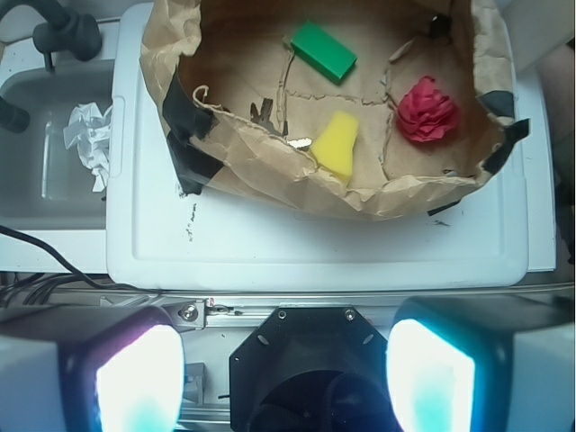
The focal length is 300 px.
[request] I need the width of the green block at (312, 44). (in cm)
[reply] I'd estimate 3.3 cm.
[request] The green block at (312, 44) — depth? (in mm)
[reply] The camera is 278 mm from the green block at (312, 44).
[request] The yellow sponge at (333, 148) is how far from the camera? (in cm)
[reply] Somewhere near 25.9 cm.
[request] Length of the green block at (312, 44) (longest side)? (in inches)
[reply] Looks like 2.4 in.
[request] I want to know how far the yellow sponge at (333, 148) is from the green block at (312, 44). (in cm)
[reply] The distance is about 10.8 cm.
